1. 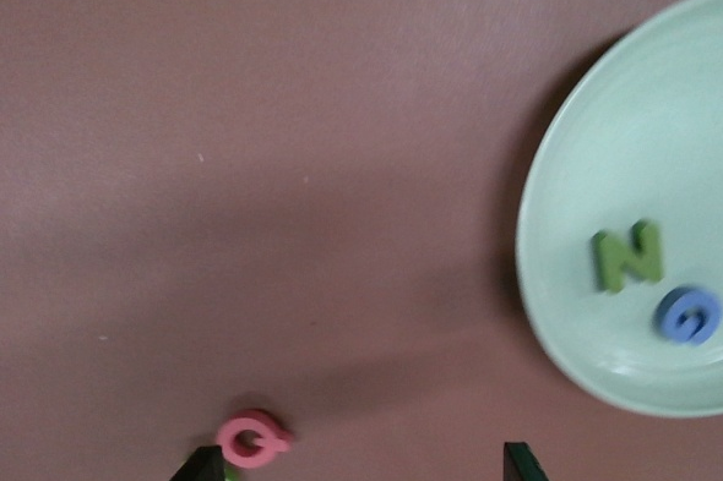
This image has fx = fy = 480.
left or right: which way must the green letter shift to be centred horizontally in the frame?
Left.

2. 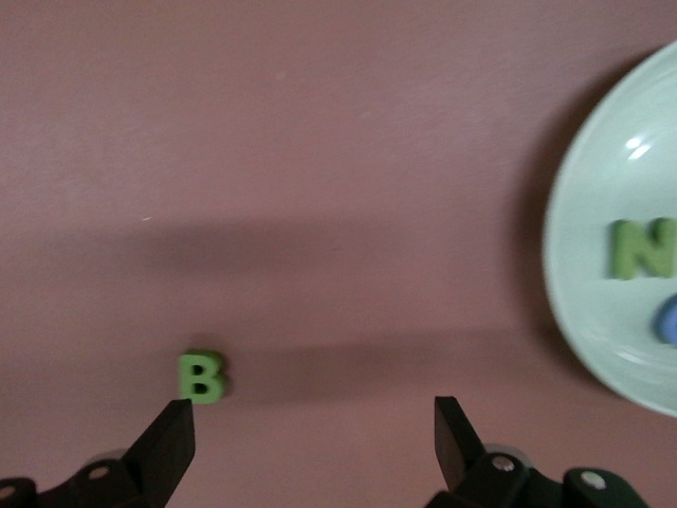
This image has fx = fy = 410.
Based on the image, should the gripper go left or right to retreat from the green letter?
Right.

